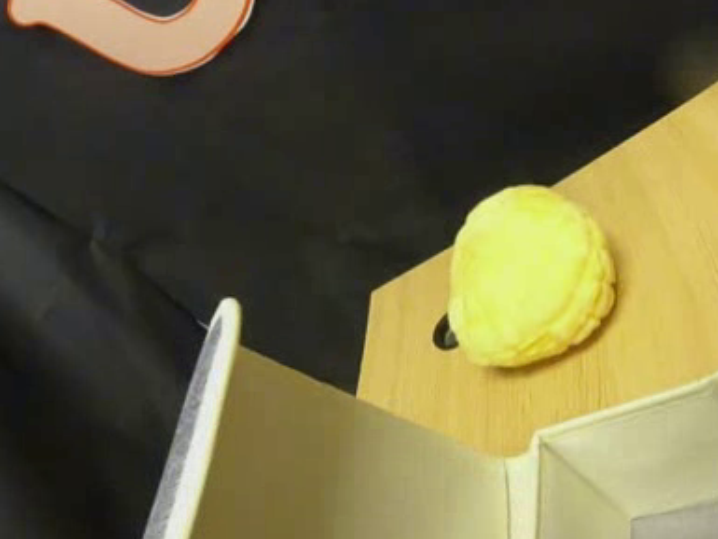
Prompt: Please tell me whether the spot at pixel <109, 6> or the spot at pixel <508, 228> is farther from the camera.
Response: the spot at pixel <109, 6>

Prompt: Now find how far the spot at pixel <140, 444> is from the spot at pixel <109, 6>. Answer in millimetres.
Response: 705 millimeters

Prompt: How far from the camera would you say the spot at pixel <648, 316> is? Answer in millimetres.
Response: 487 millimeters

